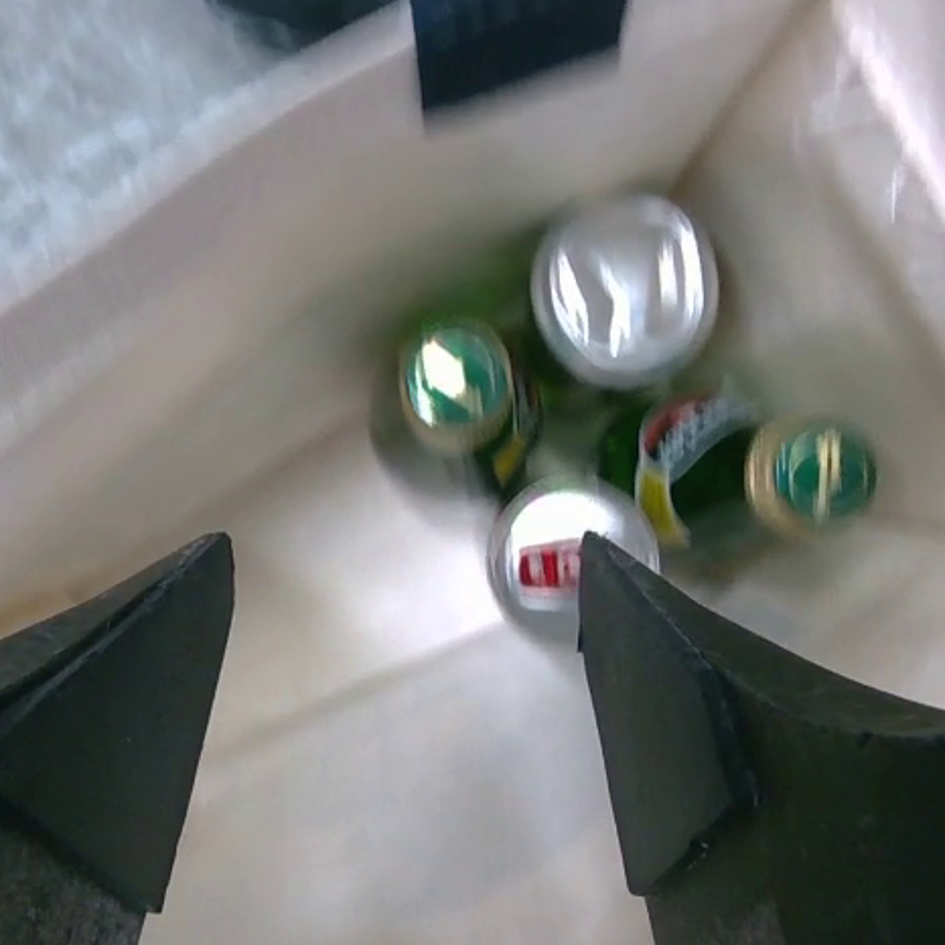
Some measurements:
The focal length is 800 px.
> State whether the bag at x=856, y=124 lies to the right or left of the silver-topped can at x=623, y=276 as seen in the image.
Right.
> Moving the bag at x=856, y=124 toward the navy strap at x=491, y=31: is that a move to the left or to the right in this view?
Left.
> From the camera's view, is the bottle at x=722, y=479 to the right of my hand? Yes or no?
Yes.
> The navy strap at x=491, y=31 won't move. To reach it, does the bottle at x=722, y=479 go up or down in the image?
Up.
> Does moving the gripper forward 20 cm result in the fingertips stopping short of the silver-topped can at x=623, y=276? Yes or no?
No.
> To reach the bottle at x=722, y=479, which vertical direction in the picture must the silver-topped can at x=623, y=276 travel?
Down.
